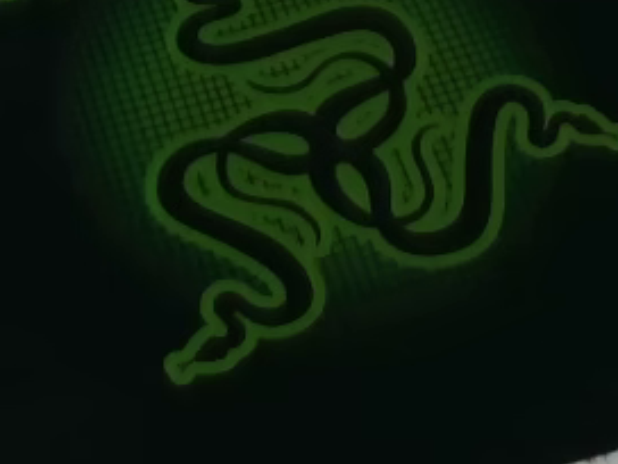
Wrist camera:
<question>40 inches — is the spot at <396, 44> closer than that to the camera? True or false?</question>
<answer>true</answer>
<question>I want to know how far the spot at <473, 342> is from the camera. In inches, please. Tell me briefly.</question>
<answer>The depth is 15.0 inches.</answer>
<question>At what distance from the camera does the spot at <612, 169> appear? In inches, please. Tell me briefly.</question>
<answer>About 16.1 inches.</answer>
